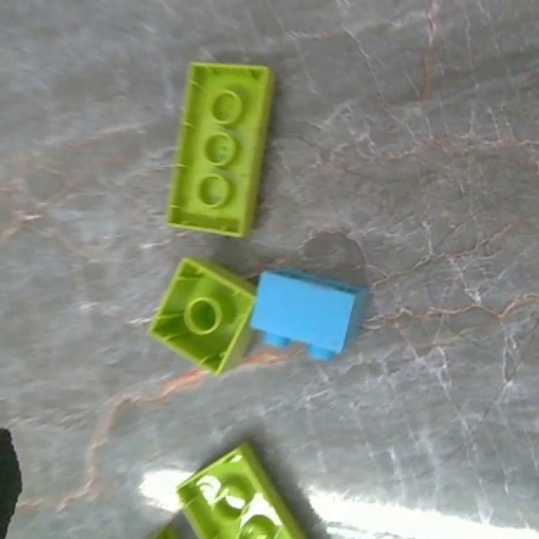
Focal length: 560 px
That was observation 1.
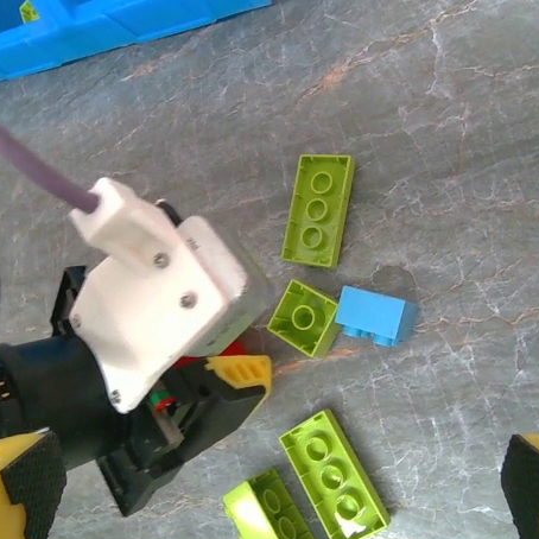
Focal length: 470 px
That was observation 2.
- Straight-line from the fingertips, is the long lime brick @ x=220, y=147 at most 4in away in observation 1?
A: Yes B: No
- B
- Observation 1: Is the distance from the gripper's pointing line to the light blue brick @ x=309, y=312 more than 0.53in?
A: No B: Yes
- B
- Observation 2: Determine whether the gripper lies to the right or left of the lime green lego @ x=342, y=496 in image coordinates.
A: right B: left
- B
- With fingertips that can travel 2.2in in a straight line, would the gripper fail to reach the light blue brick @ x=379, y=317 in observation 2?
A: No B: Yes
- B
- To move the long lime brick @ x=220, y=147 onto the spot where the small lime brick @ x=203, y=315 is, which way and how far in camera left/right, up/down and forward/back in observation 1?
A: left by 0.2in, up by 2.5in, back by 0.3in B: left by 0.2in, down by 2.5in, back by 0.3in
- B
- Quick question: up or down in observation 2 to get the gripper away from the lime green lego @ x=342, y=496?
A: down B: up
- B
